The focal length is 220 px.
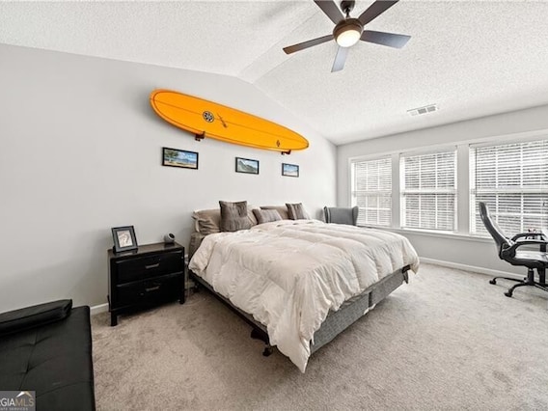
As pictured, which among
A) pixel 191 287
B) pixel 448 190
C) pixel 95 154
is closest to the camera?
pixel 95 154

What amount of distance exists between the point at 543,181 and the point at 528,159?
1.21 feet

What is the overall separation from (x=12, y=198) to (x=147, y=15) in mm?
2106

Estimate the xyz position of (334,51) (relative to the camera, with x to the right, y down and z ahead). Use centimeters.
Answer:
(77, -194, 272)

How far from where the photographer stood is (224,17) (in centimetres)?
218

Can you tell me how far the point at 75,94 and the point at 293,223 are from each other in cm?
299

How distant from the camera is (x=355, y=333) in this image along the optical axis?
6.48 ft

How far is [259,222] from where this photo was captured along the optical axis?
11.3 ft

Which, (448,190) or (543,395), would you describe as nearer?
(543,395)

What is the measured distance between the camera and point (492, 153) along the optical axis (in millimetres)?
3309

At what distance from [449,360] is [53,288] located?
3.67 meters

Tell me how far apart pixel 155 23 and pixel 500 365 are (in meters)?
4.11

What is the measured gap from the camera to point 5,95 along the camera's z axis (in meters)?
2.14

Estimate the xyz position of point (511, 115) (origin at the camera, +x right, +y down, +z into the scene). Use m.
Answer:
(3.58, -1.36, 3.11)

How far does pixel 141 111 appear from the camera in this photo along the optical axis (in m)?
2.80

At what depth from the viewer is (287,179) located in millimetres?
4412

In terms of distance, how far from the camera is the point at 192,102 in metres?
3.10

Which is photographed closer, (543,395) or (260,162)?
(543,395)

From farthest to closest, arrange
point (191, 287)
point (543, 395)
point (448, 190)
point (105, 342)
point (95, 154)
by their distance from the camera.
point (448, 190) > point (191, 287) > point (95, 154) > point (105, 342) > point (543, 395)

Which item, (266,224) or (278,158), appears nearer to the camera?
(266,224)

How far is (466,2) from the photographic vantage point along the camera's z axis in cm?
185

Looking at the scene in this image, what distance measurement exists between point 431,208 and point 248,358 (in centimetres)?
409

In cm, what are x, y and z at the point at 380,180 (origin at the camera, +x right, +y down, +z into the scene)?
(239, -55, 474)
